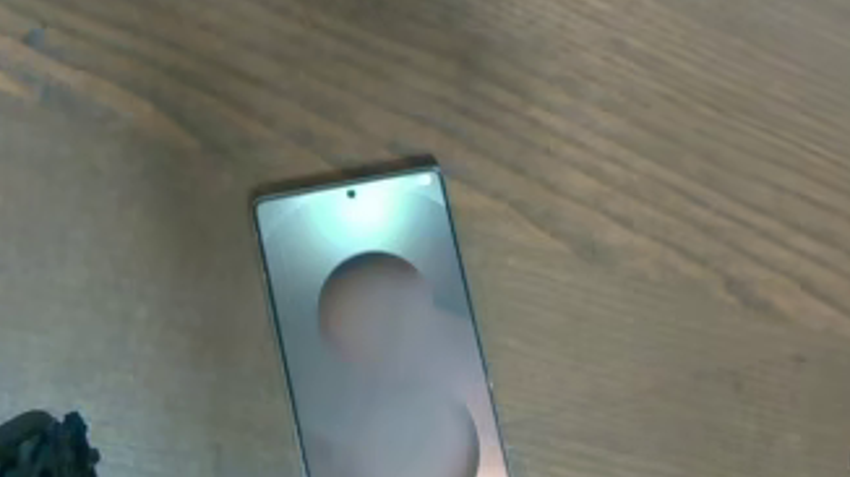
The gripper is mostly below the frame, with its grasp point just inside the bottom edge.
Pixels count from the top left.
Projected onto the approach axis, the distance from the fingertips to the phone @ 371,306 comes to 20cm.
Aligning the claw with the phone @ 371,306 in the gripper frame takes 4cm left and 12cm down.
